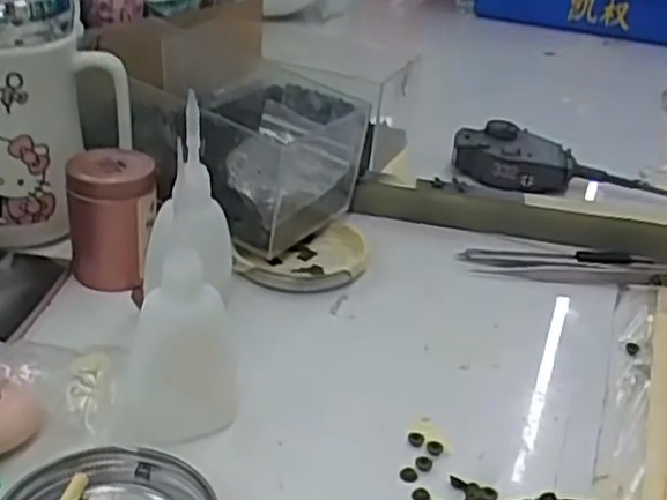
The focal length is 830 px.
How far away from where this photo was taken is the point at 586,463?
358mm

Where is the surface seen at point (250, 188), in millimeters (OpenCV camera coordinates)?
(-47, -34, 466)

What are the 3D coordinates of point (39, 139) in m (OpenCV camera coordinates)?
(-0.156, -0.059, 0.441)

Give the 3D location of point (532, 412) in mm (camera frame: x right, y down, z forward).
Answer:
(92, 76, 381)

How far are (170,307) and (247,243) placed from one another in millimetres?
150

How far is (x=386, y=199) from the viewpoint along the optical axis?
537 millimetres

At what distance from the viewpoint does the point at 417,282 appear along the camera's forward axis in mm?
472

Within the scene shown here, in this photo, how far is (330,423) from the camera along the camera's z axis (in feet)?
1.176

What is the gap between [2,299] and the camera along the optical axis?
1.373 ft

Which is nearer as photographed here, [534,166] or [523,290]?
[523,290]

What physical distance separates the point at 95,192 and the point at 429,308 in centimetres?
18.5

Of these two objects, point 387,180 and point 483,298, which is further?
point 387,180

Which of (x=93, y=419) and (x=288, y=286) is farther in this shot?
(x=288, y=286)

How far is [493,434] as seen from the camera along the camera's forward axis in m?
0.367

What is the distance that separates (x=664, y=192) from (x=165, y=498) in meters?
0.447

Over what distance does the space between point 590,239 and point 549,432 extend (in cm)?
18.4

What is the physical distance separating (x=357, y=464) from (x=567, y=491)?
0.087 metres

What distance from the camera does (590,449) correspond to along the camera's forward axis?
14.51 inches

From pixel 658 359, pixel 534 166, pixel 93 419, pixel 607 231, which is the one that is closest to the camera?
pixel 93 419

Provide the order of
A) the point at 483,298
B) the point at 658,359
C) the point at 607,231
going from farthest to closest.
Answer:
1. the point at 607,231
2. the point at 483,298
3. the point at 658,359

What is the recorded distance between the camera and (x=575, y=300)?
468mm

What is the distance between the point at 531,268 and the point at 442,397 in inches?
5.71

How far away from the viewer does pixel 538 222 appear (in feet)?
1.727
